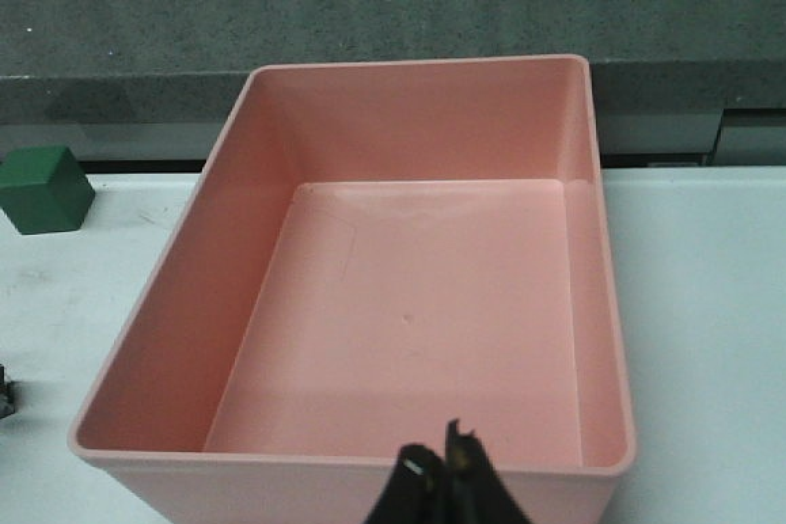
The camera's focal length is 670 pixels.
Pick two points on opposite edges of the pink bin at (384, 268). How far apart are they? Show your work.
Real size ≈ 23.5 cm
Edges: (139, 302), (615, 302)
Apparent size = 615 - 139 = 476 px
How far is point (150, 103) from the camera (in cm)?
52.9
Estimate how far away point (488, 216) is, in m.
0.51
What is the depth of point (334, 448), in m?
0.39
